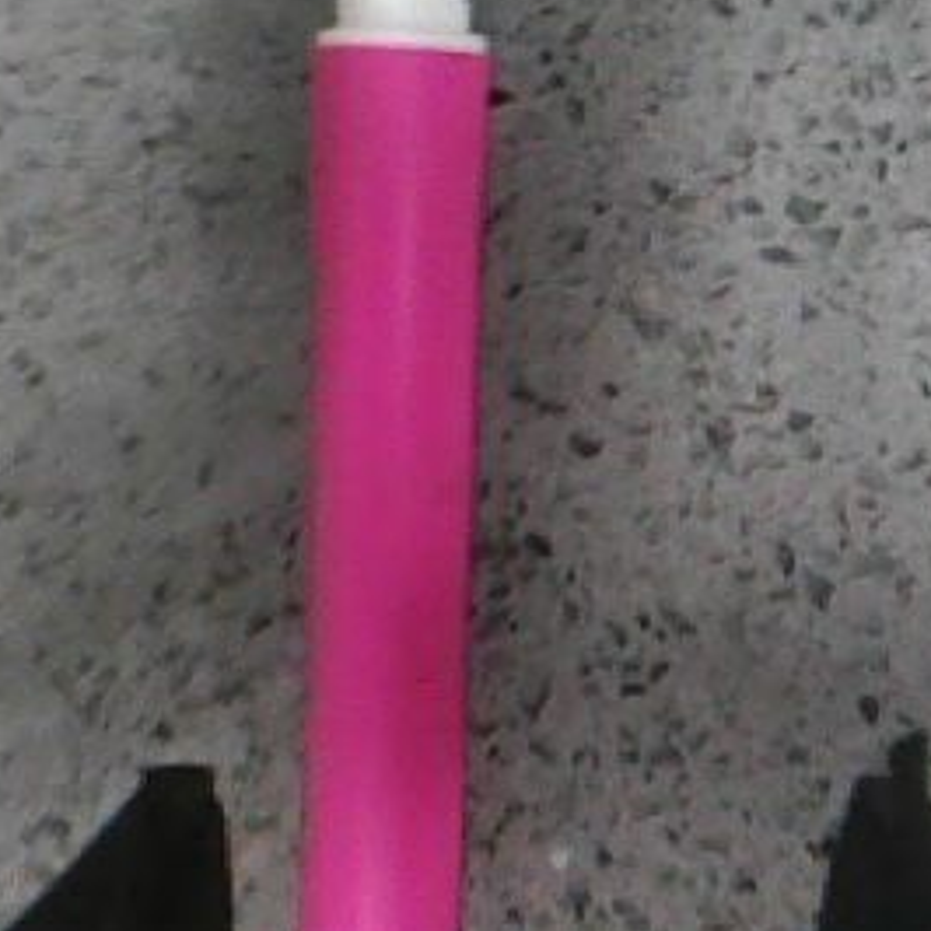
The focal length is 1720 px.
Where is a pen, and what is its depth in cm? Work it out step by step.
Location: (393, 547)
Endpoints: (311, 646), (468, 650)
Size in pixels = √((468 − 311)² + (650 − 646)²) = 157 px
True size ≈ 1.5 cm
Depth = focal length × true size ÷ size in pixels = 1720 × 1.5 ÷ 157 = 16.4 cm
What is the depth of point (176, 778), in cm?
10.7
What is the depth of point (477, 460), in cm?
17.0
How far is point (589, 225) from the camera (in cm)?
16.5
